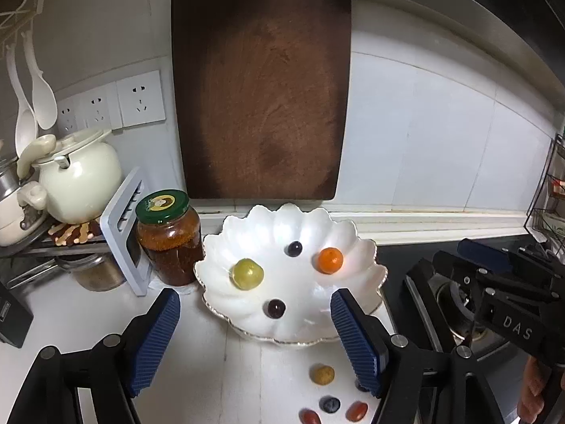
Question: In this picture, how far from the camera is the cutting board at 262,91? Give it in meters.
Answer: 0.327 meters

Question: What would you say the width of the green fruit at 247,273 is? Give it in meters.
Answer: 0.048 meters

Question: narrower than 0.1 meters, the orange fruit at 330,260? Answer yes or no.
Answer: Yes

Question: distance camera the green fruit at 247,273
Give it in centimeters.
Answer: 36.4 centimeters

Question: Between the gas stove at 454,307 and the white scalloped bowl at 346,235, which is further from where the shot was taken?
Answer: The white scalloped bowl

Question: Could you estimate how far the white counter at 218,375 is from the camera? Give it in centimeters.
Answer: 28.0 centimeters

